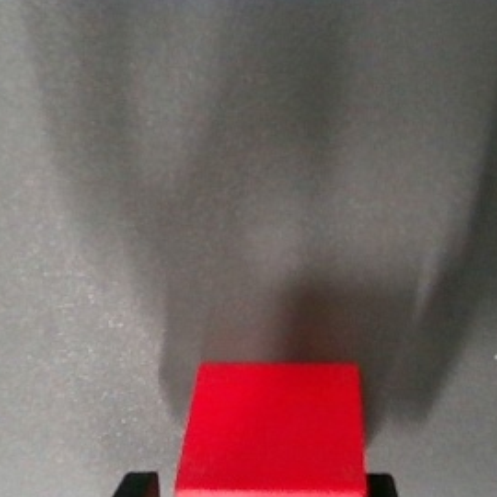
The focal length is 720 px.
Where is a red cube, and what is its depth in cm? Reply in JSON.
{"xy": [271, 477], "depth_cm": 13.3}
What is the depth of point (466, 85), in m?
0.12
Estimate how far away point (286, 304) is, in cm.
15.0
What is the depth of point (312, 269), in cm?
14.5
